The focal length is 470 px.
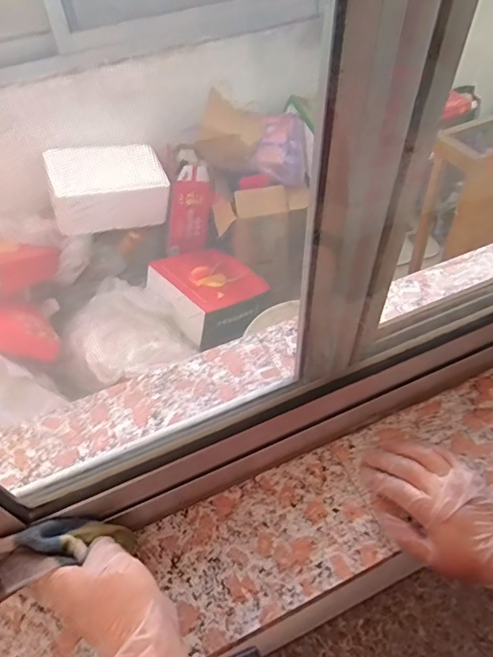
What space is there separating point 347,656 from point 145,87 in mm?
1546

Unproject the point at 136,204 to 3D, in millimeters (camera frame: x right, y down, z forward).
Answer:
(-327, -370, 1414)

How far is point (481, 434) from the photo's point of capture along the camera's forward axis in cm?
50.2

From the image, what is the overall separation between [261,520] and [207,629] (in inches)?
3.96

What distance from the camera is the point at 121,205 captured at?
4.604 feet

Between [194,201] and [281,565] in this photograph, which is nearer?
[281,565]

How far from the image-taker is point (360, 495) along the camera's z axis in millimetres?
466

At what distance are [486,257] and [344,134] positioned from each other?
0.875 feet

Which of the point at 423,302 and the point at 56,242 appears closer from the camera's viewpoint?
the point at 423,302

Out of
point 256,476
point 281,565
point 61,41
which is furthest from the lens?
point 61,41

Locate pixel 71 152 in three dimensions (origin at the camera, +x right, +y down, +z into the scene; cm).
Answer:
(-48.5, -48.9, 131.5)

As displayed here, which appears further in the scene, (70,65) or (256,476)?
(70,65)

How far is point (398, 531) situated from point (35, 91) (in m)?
1.35

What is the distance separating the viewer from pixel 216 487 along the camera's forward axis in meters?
0.47

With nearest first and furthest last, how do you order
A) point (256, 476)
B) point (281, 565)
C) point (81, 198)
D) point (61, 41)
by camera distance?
point (281, 565) → point (256, 476) → point (61, 41) → point (81, 198)

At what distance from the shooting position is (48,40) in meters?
1.19

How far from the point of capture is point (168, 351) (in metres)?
1.23

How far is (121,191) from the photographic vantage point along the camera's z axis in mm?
1376

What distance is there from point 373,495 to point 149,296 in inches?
39.11

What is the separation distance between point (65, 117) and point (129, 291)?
1.690ft

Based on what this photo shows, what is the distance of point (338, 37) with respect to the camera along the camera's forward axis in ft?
0.78

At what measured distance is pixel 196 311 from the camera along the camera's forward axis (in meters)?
1.30

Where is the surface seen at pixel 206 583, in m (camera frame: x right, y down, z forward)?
(-0.035, 0.228, 0.423)
